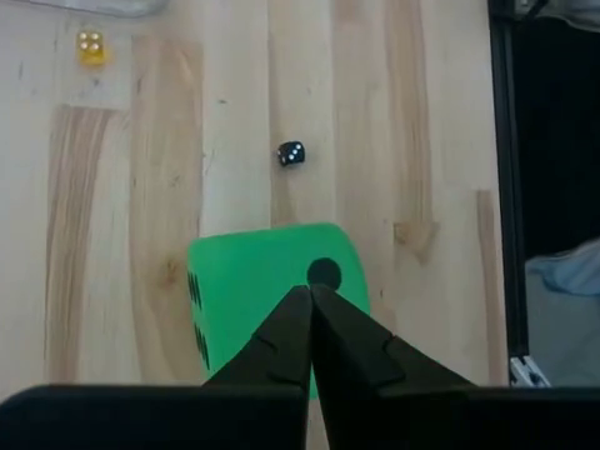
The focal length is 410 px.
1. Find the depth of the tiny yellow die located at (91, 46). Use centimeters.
About 23.1 cm.
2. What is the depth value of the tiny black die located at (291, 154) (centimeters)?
About 25.6 cm.
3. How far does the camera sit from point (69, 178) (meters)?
About 0.222 m.
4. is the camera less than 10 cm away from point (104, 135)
No.
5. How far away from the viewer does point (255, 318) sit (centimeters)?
About 17.2 cm.
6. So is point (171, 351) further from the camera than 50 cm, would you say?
No.
